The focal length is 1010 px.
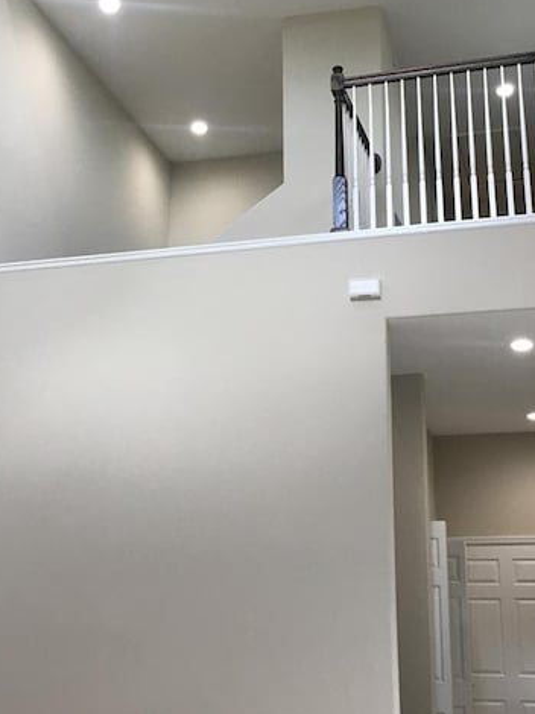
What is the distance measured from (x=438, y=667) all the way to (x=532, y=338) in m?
2.29

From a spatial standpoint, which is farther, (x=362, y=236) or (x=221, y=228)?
(x=221, y=228)

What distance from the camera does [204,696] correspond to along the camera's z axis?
17.4 ft

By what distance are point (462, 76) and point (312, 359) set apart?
353 centimetres

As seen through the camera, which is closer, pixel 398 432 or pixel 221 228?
pixel 398 432

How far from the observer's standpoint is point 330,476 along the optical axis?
5.42 m

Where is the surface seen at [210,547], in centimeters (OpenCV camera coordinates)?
(-31, 103, 550)

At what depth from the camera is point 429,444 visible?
28.5 ft

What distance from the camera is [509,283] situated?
5411 millimetres

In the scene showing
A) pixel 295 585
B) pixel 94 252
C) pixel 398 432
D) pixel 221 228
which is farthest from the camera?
pixel 221 228

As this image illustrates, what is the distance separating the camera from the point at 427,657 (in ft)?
21.2

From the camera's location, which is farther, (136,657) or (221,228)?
(221,228)

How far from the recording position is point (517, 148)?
9496 millimetres

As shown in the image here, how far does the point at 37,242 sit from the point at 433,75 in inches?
120

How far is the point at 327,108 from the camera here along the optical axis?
7401mm

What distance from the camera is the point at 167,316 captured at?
593 cm

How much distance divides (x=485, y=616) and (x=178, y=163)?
5316 mm

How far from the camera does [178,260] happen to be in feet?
19.7

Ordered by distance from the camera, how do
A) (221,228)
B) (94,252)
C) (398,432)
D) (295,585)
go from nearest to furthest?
(295,585)
(398,432)
(94,252)
(221,228)

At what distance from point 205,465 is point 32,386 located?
122cm

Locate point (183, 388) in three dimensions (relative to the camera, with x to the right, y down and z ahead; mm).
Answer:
(-482, 176, 5791)

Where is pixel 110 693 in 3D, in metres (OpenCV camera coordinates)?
(-0.83, 1.78, 5.43)

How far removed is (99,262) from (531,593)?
4551 mm
